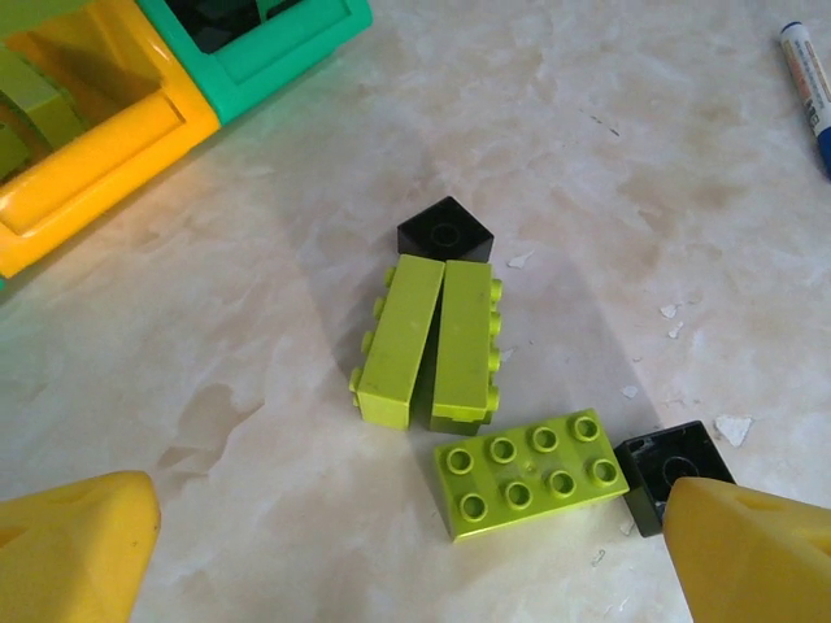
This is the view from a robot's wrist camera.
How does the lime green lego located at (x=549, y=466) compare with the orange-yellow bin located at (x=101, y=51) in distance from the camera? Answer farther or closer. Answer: closer
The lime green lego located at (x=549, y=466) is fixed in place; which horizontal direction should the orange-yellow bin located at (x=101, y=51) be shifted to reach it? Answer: right
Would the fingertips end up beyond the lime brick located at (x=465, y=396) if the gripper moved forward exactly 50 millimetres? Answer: no
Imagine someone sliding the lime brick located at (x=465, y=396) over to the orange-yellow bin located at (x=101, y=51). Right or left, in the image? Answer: left
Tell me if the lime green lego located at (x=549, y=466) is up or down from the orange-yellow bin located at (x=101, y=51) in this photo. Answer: down
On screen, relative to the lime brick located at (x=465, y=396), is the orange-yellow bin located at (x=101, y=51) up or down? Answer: up
